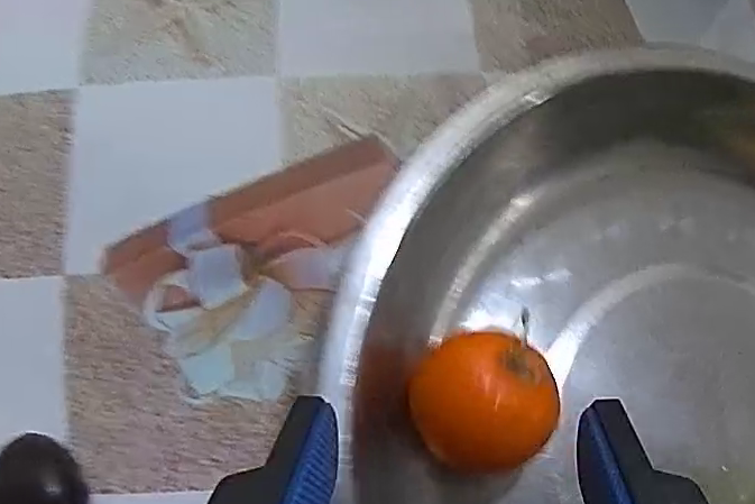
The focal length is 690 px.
If the dark fruit @ (x=37, y=493) were picked up and set down at the orange @ (x=485, y=417), it would have traveled across the image to the right.
For the orange @ (x=485, y=417) versus the dark fruit @ (x=37, y=493) in the camera frame, the vertical direction is up.
